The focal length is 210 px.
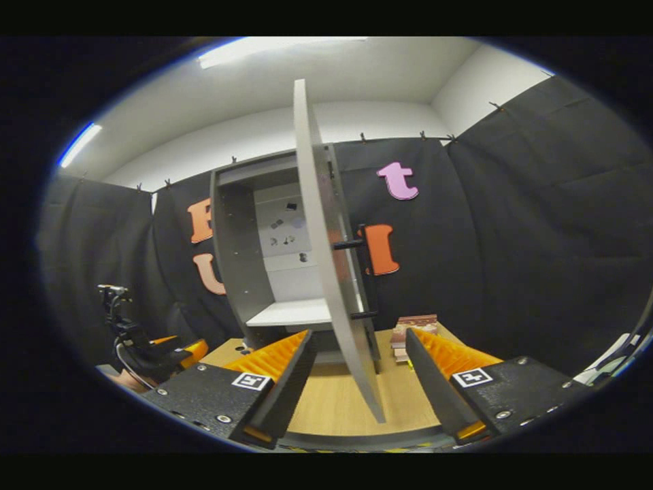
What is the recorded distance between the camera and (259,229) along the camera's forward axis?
0.97 metres

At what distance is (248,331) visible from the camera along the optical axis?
641mm

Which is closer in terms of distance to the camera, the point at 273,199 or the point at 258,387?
the point at 258,387

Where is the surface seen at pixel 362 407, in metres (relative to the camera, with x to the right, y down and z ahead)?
(0.083, 0.546, 0.407)

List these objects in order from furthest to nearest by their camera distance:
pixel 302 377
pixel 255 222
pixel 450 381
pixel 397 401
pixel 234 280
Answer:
1. pixel 255 222
2. pixel 234 280
3. pixel 397 401
4. pixel 302 377
5. pixel 450 381

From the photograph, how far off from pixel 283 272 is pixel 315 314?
13.96 inches

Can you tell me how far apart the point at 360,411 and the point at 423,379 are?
21.60 inches

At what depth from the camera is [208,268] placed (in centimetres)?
113.4

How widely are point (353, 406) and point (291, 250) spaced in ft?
2.58

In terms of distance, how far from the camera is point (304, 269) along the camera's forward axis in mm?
958

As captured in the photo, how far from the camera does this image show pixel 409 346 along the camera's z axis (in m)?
0.12

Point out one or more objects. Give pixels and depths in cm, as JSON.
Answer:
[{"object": "door", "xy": [327, 273], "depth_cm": 17.6}]

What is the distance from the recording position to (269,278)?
97.0 centimetres

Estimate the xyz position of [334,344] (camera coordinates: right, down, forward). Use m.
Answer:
(0.021, 0.471, 0.778)

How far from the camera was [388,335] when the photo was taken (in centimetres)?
93.2

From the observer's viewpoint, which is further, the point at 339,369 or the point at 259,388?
the point at 339,369

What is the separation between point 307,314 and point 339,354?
222 millimetres

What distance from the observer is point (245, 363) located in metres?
0.09
